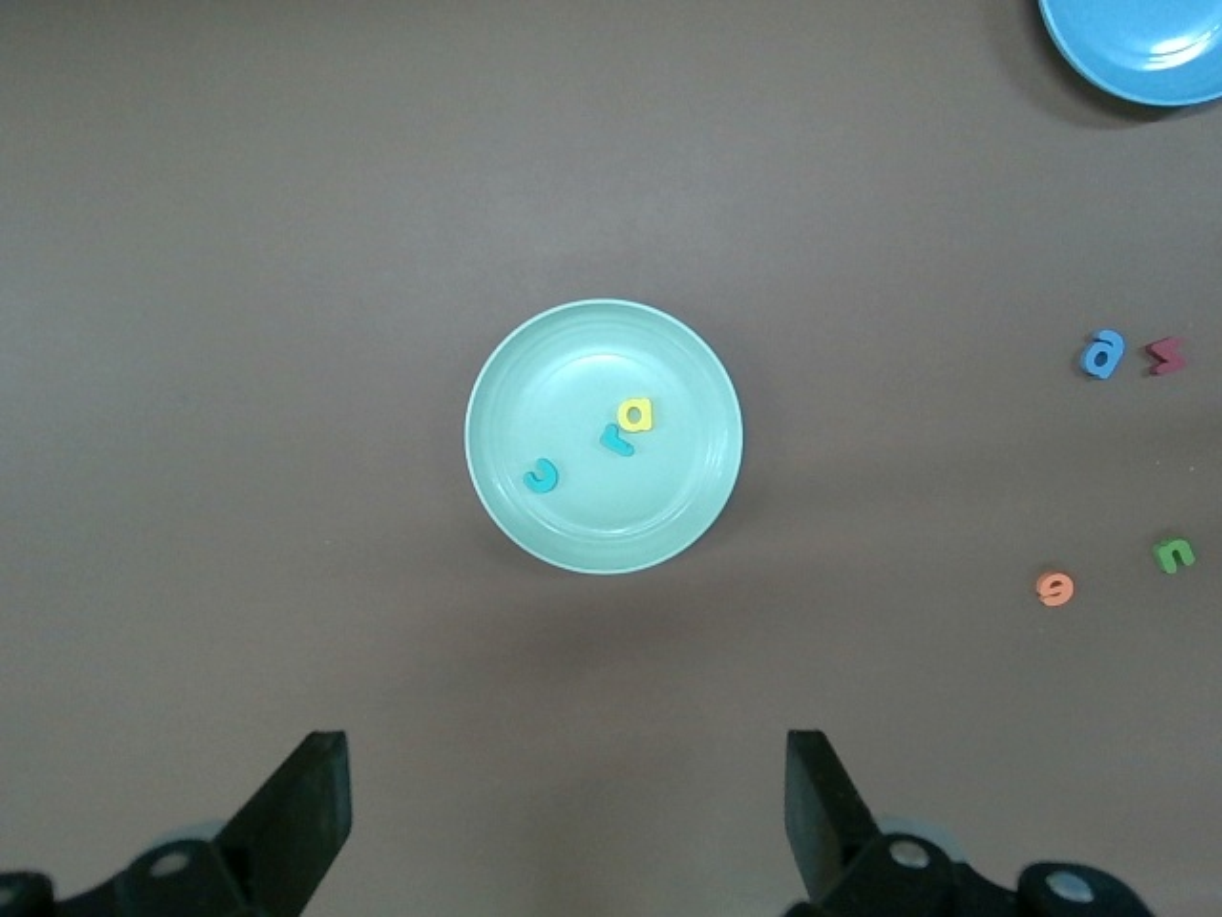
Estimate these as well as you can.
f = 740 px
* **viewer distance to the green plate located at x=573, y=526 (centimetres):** 55
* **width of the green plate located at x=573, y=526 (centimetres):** 20
